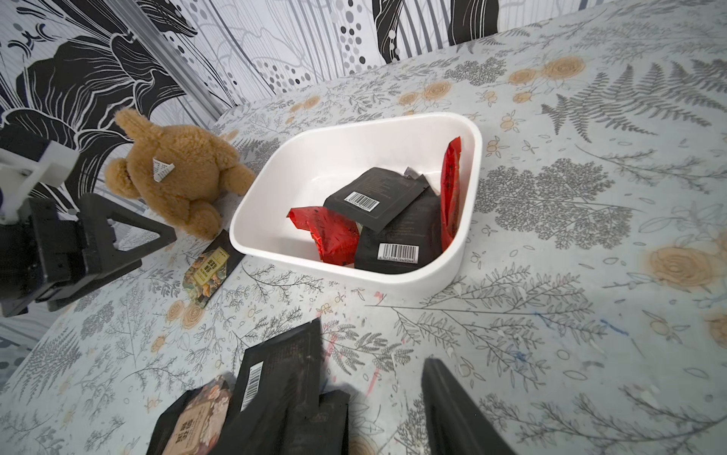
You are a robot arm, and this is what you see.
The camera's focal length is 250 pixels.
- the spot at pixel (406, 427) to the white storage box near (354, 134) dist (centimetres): 26
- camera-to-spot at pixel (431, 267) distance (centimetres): 16
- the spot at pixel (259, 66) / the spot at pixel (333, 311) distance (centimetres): 58
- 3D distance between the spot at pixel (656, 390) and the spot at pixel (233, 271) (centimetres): 39
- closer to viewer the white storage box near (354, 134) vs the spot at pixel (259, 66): white storage box near (354, 134)
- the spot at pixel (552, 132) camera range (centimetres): 26
